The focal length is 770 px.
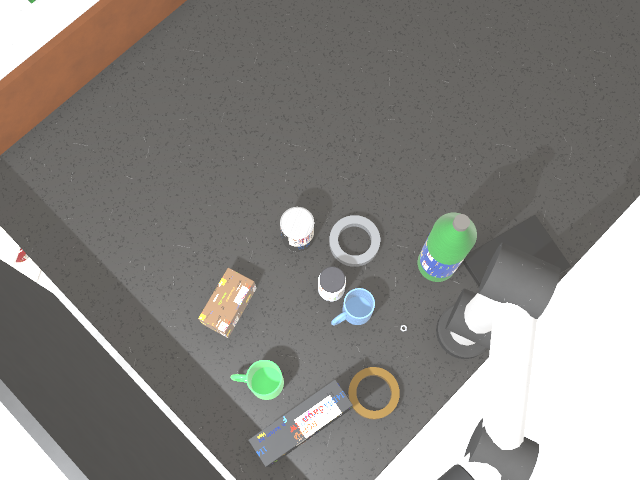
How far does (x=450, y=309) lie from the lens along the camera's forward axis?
167.8 centimetres

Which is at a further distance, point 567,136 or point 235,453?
point 567,136

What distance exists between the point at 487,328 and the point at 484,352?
24.6 centimetres

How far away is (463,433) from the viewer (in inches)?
99.65

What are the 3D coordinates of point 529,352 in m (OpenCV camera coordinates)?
(0.340, 0.183, 1.248)

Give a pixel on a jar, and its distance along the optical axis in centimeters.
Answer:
(331, 283), 162.9 centimeters

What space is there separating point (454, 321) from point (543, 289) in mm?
341

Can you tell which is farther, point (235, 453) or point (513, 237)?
point (513, 237)

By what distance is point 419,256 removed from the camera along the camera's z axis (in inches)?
67.53

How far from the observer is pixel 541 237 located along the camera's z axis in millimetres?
1736

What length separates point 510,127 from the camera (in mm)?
1838

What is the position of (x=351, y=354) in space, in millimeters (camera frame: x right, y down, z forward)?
(69, 251, 1684)

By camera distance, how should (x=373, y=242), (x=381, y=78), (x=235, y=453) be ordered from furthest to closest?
(x=381, y=78)
(x=373, y=242)
(x=235, y=453)

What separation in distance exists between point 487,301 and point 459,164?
564 millimetres

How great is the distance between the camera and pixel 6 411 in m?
2.542

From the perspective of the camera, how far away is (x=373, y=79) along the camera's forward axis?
1.871m

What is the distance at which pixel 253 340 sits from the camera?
66.59 inches

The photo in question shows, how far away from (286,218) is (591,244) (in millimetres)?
703
